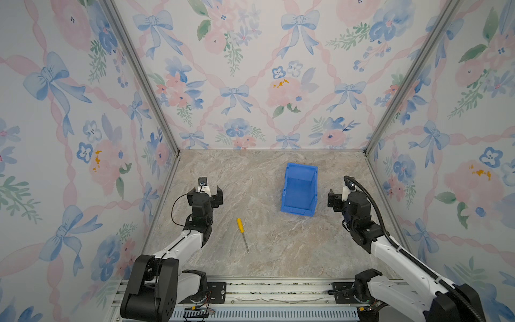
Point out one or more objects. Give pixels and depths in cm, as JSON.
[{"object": "blue plastic bin", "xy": [301, 185], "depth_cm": 106.4}]
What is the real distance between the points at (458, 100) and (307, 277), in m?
0.835
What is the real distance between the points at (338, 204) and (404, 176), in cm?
45.1
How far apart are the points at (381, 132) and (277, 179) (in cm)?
63.4
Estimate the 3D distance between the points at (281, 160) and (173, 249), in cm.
79.7
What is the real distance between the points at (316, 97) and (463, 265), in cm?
85.8
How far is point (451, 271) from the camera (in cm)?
71.6
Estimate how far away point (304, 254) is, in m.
0.850
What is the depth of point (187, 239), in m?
0.571
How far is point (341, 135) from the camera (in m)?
1.173
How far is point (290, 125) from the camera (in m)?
1.129
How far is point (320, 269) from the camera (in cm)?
81.2
